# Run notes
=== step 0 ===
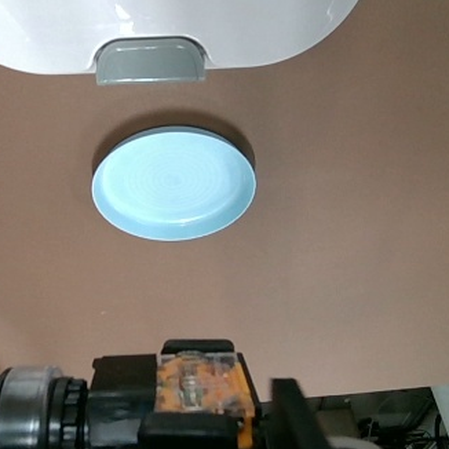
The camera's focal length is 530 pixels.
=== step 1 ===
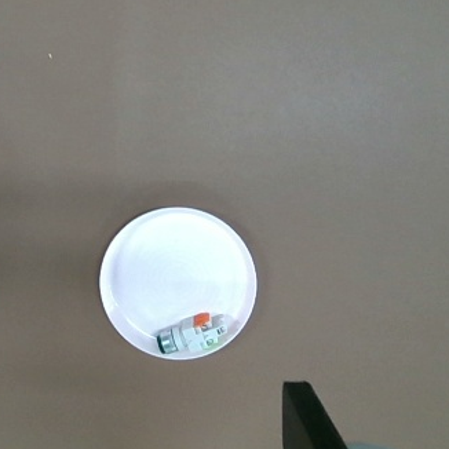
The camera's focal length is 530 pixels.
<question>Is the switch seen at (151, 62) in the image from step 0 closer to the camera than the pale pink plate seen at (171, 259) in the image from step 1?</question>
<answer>yes</answer>
